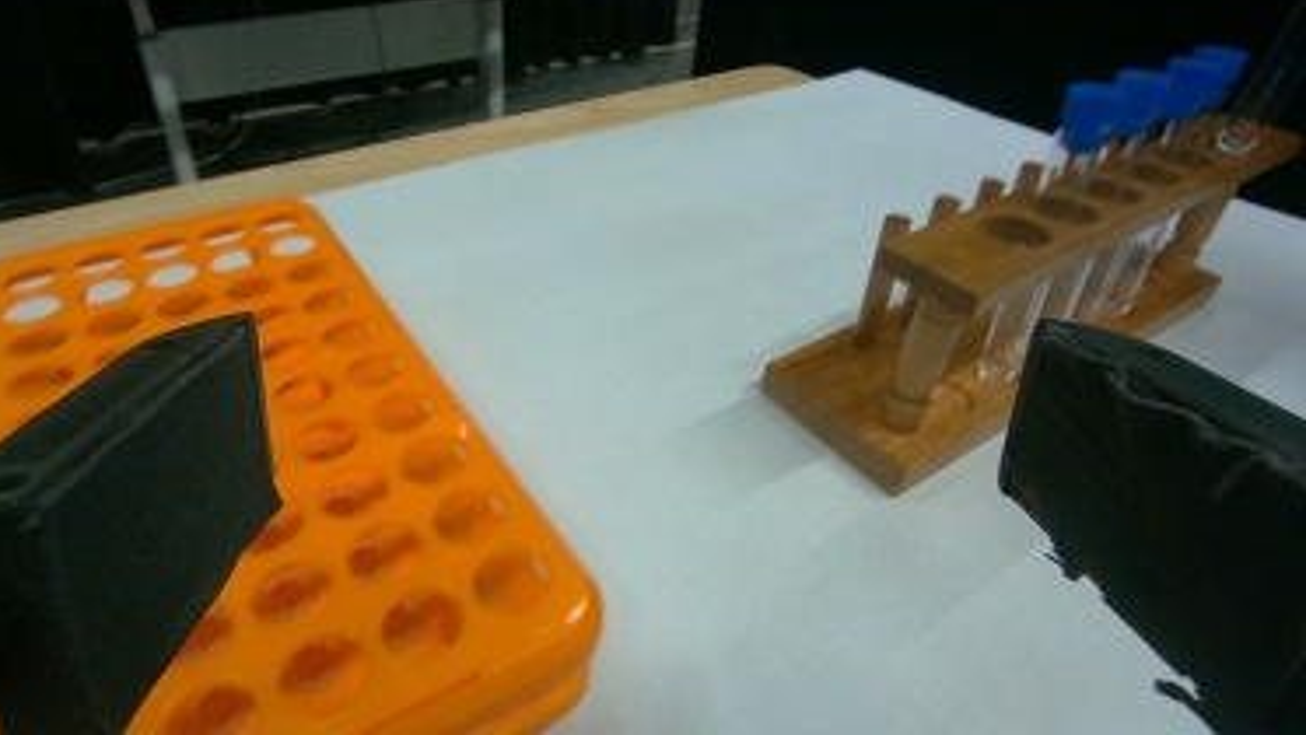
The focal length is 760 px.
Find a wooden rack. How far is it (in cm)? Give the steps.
Position in the image: (880, 386)
Opposite edges: (797, 415), (1216, 154)
Span in the image = √((1216 − 797)² + (415 − 154)²) = 494 px
Real span ≈ 20.4 cm
Distance from the camera = focal length × real span ÷ span in the image = 760 × 20.4 ÷ 494 = 31.4 cm
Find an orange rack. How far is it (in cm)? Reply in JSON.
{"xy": [407, 617], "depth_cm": 17.5}
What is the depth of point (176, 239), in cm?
30.4
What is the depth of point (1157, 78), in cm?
25.8
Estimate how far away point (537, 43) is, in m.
2.45
